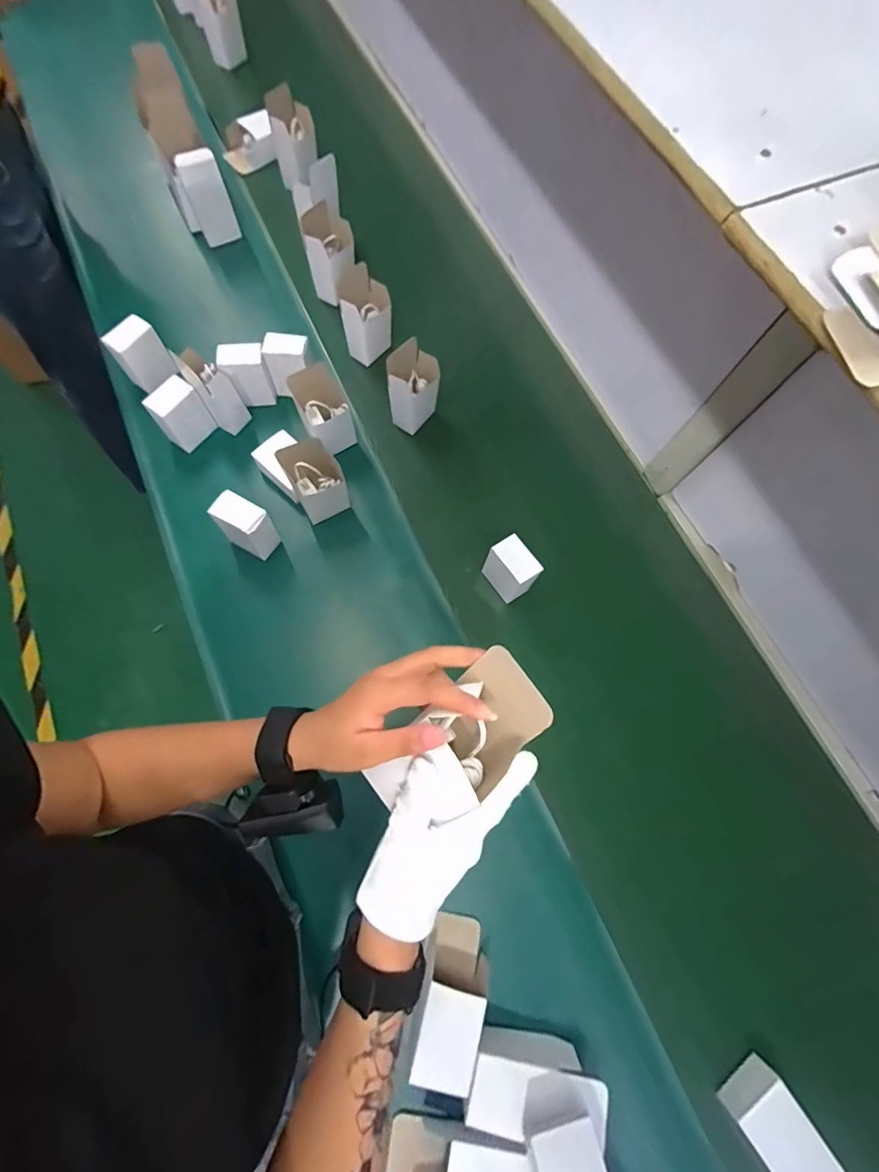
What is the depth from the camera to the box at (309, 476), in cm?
66.5
